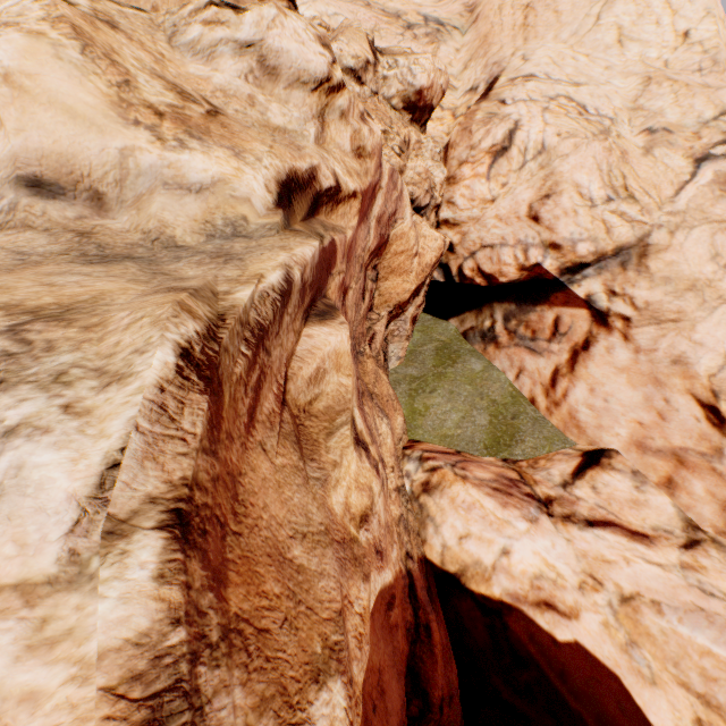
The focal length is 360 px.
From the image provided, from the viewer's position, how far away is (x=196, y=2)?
546 centimetres

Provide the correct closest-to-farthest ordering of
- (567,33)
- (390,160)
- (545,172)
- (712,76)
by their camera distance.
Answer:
(390,160)
(545,172)
(712,76)
(567,33)

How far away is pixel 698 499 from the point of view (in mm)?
9938

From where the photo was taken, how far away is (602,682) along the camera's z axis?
736cm

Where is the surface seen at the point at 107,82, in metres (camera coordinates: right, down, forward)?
(-2.77, -3.03, 3.92)

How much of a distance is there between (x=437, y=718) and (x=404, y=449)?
674 centimetres

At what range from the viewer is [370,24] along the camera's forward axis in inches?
767

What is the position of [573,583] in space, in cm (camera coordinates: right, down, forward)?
(502, 526, 866)

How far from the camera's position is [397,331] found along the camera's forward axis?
1494 cm

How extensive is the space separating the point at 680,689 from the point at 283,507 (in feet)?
34.8

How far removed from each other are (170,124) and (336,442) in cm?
424

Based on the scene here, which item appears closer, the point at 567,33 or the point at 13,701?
the point at 13,701

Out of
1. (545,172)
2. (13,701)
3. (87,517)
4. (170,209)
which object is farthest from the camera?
(545,172)

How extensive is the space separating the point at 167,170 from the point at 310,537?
161 inches

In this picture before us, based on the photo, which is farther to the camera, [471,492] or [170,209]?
[471,492]

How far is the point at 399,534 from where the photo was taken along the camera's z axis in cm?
784

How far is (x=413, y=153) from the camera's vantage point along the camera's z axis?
1359 centimetres

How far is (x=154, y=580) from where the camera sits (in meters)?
1.51

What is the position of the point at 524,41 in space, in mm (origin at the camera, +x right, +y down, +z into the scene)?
(7577, -15075, 17016)

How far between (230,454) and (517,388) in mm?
13846

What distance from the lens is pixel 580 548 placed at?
30.8 ft

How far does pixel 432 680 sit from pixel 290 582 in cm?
444

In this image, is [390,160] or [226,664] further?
[390,160]
